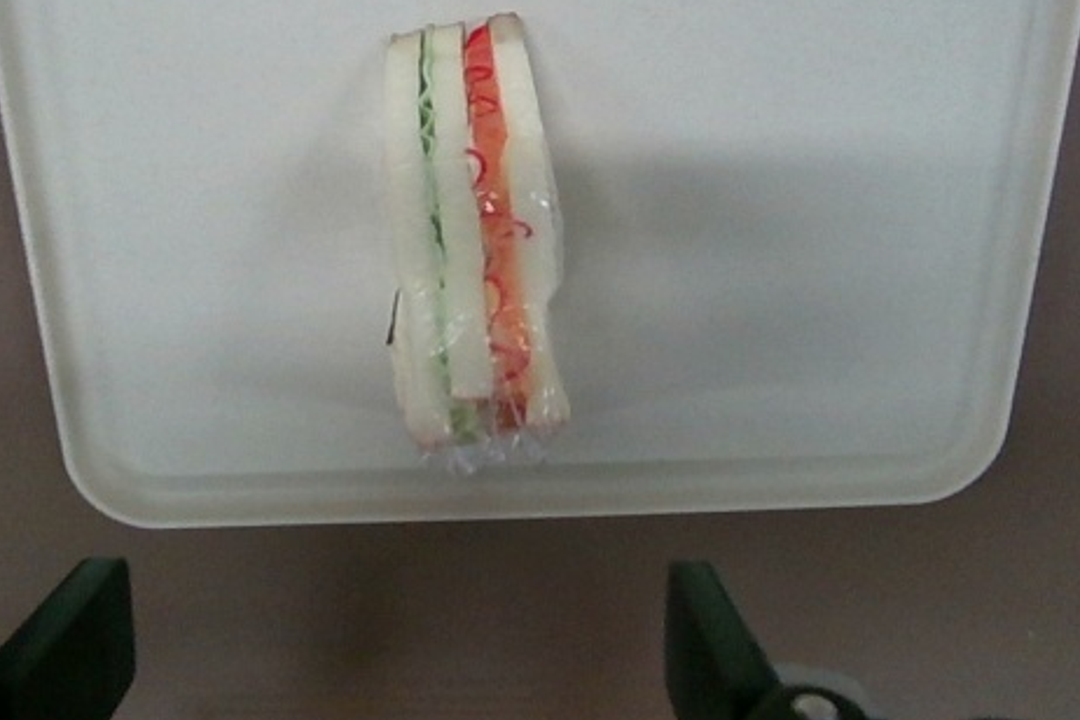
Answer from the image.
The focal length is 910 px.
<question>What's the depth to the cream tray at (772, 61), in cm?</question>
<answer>Approximately 32.3 centimetres.</answer>
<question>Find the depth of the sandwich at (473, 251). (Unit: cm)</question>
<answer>It's roughly 28.6 centimetres from the lens.</answer>
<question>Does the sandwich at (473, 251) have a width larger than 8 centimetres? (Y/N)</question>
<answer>N</answer>
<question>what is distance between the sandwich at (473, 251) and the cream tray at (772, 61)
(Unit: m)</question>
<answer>Estimated: 0.132 metres.</answer>
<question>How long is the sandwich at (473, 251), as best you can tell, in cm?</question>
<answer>around 14.3 centimetres</answer>
